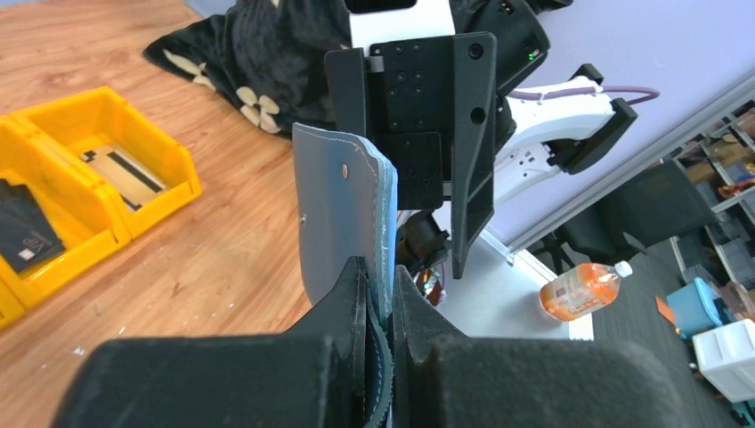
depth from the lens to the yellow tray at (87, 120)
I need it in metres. The range from the camera to the yellow tray at (87, 120) is 0.514 m.
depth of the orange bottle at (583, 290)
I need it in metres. The range from the camera to the orange bottle at (583, 290) is 0.840 m.
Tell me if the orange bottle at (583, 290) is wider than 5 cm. Yes.
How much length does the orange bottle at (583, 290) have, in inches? The estimate for the length of the orange bottle at (583, 290) is 8.2 in.
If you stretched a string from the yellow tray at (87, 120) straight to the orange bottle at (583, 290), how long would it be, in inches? The estimated distance from the orange bottle at (583, 290) to the yellow tray at (87, 120) is 37.3 in.
